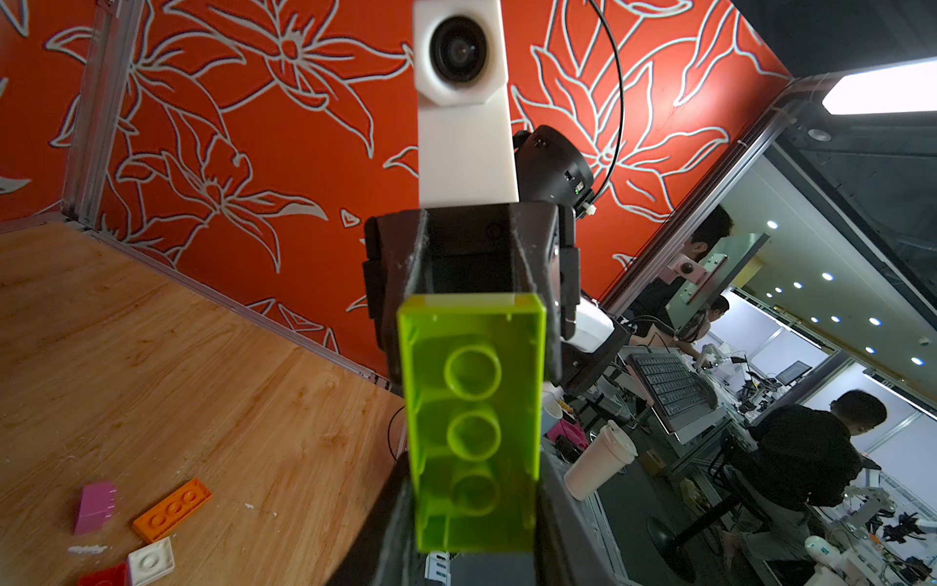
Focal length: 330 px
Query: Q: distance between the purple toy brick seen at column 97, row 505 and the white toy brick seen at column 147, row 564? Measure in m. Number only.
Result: 0.076
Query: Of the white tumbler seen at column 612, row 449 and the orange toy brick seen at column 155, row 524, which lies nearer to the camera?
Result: orange toy brick
